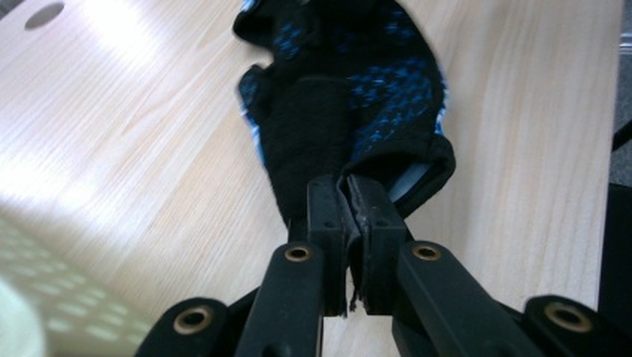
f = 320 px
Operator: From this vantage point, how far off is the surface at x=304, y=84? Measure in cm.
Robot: From where the picture was taken, the surface at x=304, y=84 is about 12.9 centimeters away.
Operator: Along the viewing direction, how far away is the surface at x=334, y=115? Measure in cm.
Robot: Looking through the camera, the surface at x=334, y=115 is about 11.9 centimeters away.
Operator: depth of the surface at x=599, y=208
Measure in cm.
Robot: Along the camera's viewing axis, the surface at x=599, y=208 is 12.3 centimeters out.
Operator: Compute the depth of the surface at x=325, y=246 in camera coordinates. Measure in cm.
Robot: Along the camera's viewing axis, the surface at x=325, y=246 is 7.4 centimeters out.
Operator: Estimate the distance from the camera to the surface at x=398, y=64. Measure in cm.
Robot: Looking through the camera, the surface at x=398, y=64 is about 12.2 centimeters away.
